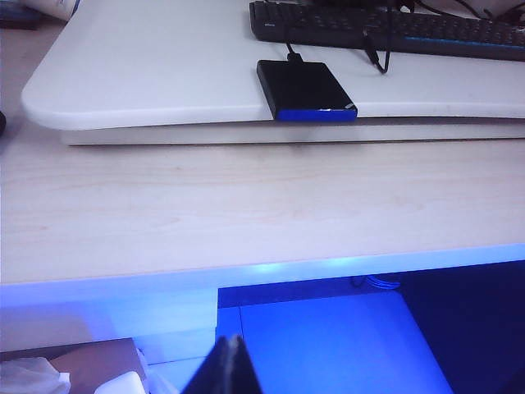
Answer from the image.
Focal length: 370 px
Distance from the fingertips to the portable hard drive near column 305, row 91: thirty-one centimetres.
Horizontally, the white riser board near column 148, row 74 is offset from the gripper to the left.
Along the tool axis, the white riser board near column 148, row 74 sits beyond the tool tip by thirty-four centimetres.
